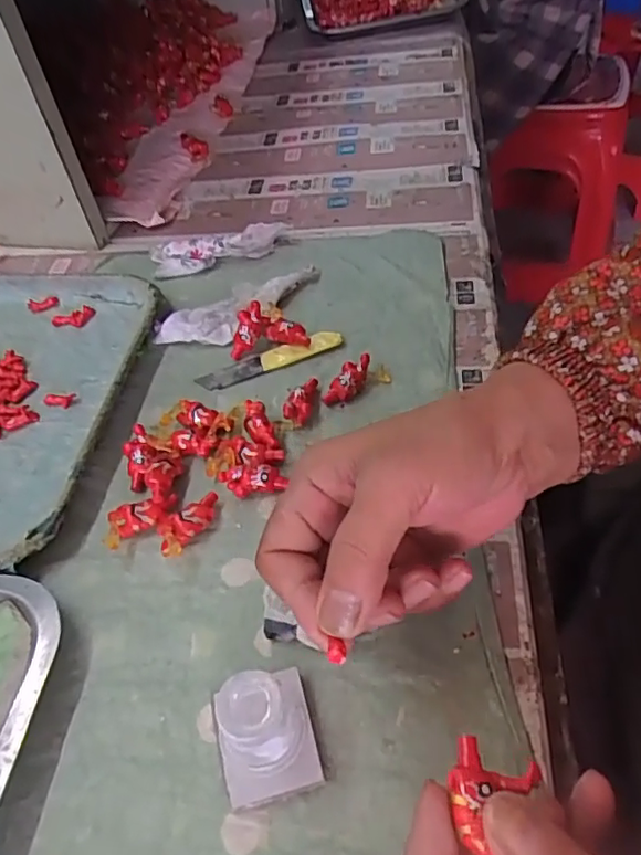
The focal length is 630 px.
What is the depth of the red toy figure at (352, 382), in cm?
42.2
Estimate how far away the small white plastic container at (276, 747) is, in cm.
27.2
